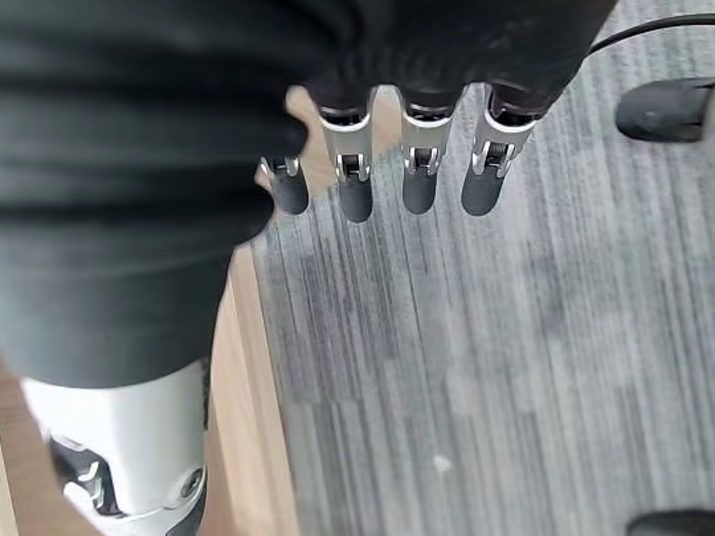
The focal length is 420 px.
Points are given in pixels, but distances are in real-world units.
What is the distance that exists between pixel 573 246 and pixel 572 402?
0.215 meters

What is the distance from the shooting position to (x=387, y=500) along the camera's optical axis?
0.717 m

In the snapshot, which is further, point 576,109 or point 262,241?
point 262,241

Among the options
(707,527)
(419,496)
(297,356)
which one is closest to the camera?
(707,527)

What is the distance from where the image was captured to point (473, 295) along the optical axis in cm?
64.7

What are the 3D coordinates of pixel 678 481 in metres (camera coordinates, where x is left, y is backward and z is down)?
(-0.403, -0.521, 0.268)

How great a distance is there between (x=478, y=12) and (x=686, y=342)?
0.609 m

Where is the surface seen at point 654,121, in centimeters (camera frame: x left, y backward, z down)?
(-34.3, -51.5, -16.9)

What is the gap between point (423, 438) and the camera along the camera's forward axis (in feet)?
2.251

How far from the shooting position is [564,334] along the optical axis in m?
0.587

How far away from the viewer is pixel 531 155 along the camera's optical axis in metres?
0.613

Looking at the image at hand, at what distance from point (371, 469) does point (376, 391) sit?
14.6cm

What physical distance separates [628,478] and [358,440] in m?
0.411

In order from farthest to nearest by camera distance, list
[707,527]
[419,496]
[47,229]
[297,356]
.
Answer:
1. [297,356]
2. [419,496]
3. [707,527]
4. [47,229]

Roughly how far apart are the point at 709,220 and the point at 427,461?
20.06 inches

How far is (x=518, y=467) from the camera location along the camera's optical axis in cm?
61.3

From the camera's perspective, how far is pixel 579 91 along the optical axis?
0.587m

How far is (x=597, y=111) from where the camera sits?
1.889 feet

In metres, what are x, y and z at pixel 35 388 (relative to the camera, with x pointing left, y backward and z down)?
(0.043, -0.052, 0.016)

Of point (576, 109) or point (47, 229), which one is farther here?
point (576, 109)

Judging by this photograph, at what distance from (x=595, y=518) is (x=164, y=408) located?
69.6 centimetres

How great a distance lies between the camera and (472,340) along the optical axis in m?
0.648
